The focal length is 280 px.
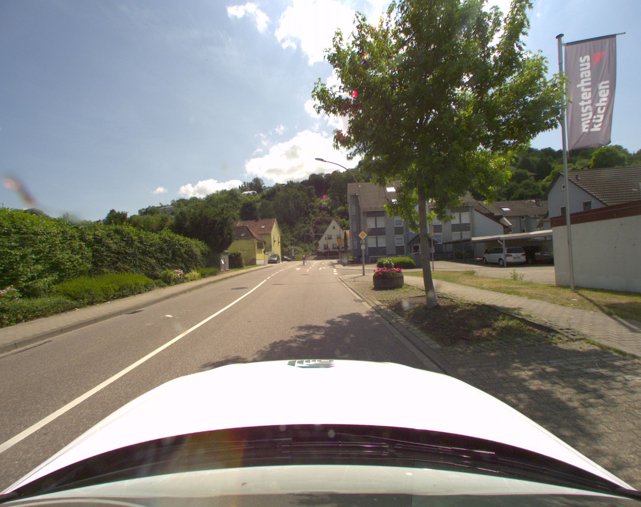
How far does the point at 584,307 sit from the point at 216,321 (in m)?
7.92

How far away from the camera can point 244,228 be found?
51.0 metres

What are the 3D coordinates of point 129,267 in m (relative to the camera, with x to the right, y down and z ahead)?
(-9.43, 0.67, 13.47)

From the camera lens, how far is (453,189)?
21.3 feet

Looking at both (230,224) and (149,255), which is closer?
(149,255)

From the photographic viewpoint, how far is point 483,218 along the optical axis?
41.3 m

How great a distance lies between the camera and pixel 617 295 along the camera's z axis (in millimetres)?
6896

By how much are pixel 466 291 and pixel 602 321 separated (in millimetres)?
3956

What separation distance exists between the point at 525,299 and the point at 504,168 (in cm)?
331

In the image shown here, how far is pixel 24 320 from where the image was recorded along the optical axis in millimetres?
6881

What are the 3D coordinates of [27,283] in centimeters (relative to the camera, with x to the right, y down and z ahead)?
(-856, 87, 783)

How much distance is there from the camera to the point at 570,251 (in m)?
8.15

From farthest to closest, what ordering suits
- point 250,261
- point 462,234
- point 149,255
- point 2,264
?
1. point 250,261
2. point 462,234
3. point 149,255
4. point 2,264

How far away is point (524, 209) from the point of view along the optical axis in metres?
55.5

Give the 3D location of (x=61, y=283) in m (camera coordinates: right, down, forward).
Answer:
(-9.04, 1.05, 9.40)

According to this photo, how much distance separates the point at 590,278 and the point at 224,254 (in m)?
26.8

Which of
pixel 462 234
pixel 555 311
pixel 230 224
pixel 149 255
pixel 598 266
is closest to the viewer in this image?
pixel 555 311

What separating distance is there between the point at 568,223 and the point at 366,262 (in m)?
29.6

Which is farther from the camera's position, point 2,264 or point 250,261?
point 250,261

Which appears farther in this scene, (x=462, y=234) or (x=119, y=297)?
(x=462, y=234)

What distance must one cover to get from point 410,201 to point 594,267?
5.68 meters

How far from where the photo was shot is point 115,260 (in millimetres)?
12452

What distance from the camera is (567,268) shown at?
365 inches
